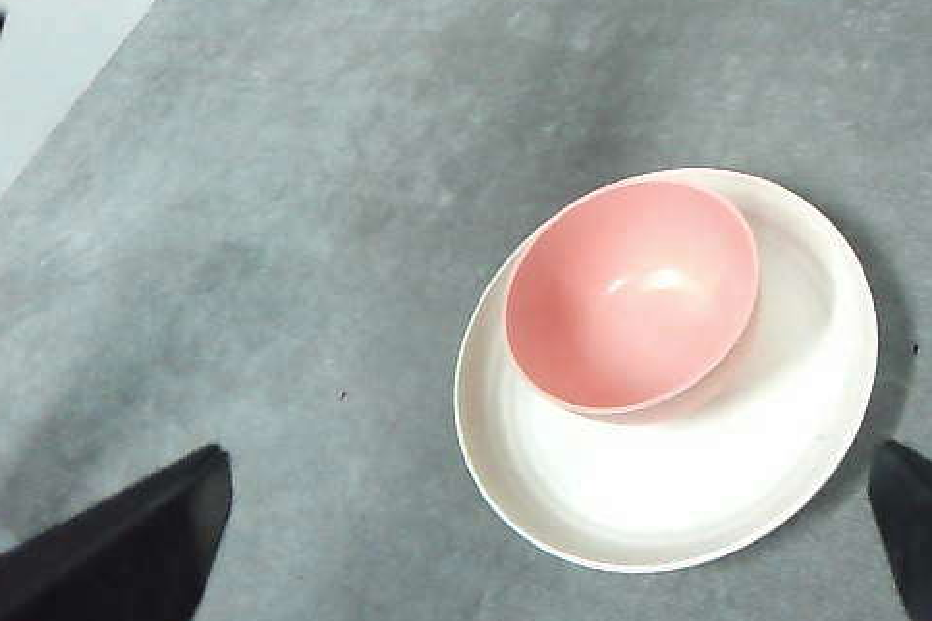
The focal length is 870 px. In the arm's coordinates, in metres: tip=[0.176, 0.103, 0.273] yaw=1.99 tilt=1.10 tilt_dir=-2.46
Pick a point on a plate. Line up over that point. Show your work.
Plate: pixel (728, 477)
Where the gripper would land: below the picture
Gap right in the picture ≈ -0.036 m
Gap up in the picture ≈ 0.105 m
Picture right, in the arm's axes = (cos(yaw), sin(yaw)) = (cos(1.99), sin(1.99)) = (-0.407, 0.913)
Picture up, in the arm's axes = (-sin(yaw), cos(yaw)) = (-0.913, -0.407)
Move = gap right × picture right + gap up × picture up = -0.036 × (-0.407, 0.913) + 0.105 × (-0.913, -0.407) = (-0.081, -0.076) m
Goal = tip + move = (0.176, 0.103) + (-0.081, -0.076) = (0.095, 0.027) m
Length of the move = √((-0.081)² + (-0.076)²) = 0.111 m
Lined up already (within 0.02 m)? 0.111 ≥ 0.02, so no
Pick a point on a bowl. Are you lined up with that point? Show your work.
Bowl: pixel (631, 294)
Where the gripper would land: below the picture
Gap right in the picture ≈ -0.072 m
Gap up in the picture ≈ 0.211 m
Picture right, in the arm's axes = (cos(yaw), sin(yaw)) = (cos(1.99), sin(1.99)) = (-0.407, 0.913)
Picture up, in the arm's axes = (-sin(yaw), cos(yaw)) = (-0.913, -0.407)
Move = gap right × picture right + gap up × picture up = -0.072 × (-0.407, 0.913) + 0.211 × (-0.913, -0.407) = (-0.163, -0.152) m
Goal = tip + move = (0.176, 0.103) + (-0.163, -0.152) = (0.013, -0.049) m
Length of the move = √((-0.163)² + (-0.152)²) = 0.223 m
Lined up (within 0.02 m)? 0.223 ≥ 0.02, so no
